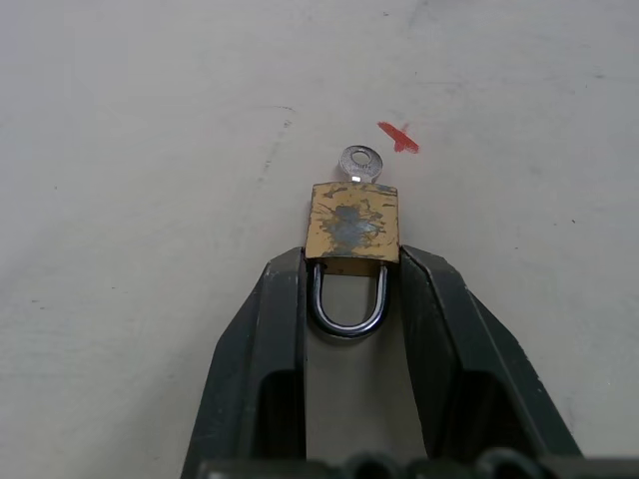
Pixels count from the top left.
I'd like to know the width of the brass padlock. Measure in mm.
Roughly 22 millimeters.
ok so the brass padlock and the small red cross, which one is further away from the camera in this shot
The small red cross.
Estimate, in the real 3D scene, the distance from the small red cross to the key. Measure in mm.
Roughly 18 millimeters.
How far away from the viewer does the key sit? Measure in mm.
Roughly 110 millimeters.
